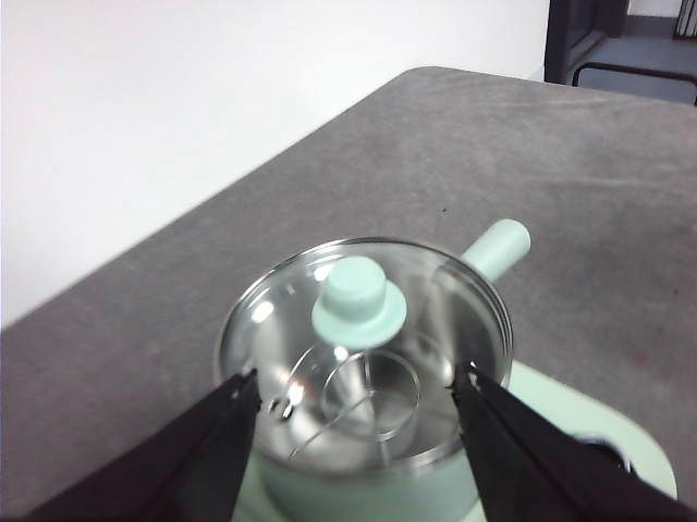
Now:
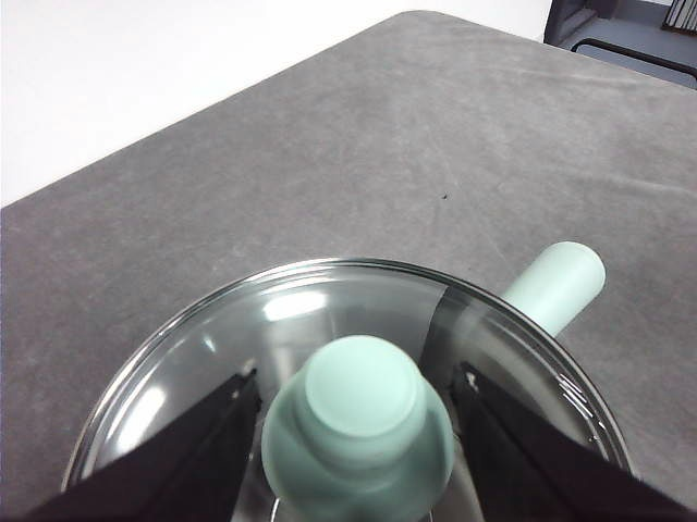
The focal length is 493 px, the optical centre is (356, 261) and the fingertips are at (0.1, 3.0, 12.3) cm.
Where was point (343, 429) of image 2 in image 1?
[344, 288]
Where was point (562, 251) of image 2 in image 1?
[501, 226]
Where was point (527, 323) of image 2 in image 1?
[469, 267]
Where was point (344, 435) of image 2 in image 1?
[345, 291]
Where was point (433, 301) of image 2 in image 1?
[412, 261]
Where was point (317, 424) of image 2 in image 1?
[333, 290]
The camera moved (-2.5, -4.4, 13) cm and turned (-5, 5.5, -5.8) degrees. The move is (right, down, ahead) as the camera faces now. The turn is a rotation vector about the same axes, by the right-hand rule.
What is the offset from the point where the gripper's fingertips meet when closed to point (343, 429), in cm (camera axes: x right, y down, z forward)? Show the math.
In image 1: (344, 288)
Lens distortion: small
Without the rotation = (344, 288) rotated by (5, -5.5, 5.8) degrees = (296, 241)
Shift in y = 241 - 429 = -188 px
Pixels from centre = 241 - 261 = -20 px
Depth = (focal length * move down - pixels from centre * move ahead) / shift = (493 * (-4.4) - (-20) * 13) / (-188) = (-2169.2 - (-260)) / (-188) = -1909.2 / (-188) = 10.2 cm
Right of the camera = (x - centre x) * depth / focal length = (343 - 356) * 10.2 / 493 = -0.3 cm
Down from the camera = (y - centre y) * depth / focal length = (429 - 261) * 10.2 / 493 = 3.5 cm
Offset = (right, down, depth) - fingertips = (-0.3, 3.5, 10.2) - (0.1, 3.0, 12.3) = (-0.4, 0.5, -2.1) cm
If I closed now, would that point be between the fingertips? yes
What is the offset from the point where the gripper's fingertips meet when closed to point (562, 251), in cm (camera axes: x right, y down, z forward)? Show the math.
In image 1: (501, 226)
Lens distortion: small
Without the rotation = (501, 226) rotated by (5, -5.5, 5.8) degrees = (457, 196)
Shift in x = 457 - 562 = -105 px
Pixels from centre = 457 - 356 = 101 px
Depth = (focal length * move right - pixels from centre * move ahead) / shift = (493 * (-2.5) - 101 * 13) / (-105) = (-1232.5 - 1313) / (-105) = -2545.5 / (-105) = 24.2 cm
Right of the camera = (x - centre x) * depth / focal length = (562 - 356) * 24.2 / 493 = 10.1 cm
Down from the camera = (y - centre y) * depth / focal length = (251 - 261) * 24.2 / 493 = -0.5 cm
Offset = (right, down, depth) - fingertips = (10.1, -0.5, 24.2) - (0.1, 3.0, 12.3) = (10.0, -3.5, 11.9) cm
If I closed now, would that point be between the fingertips? no
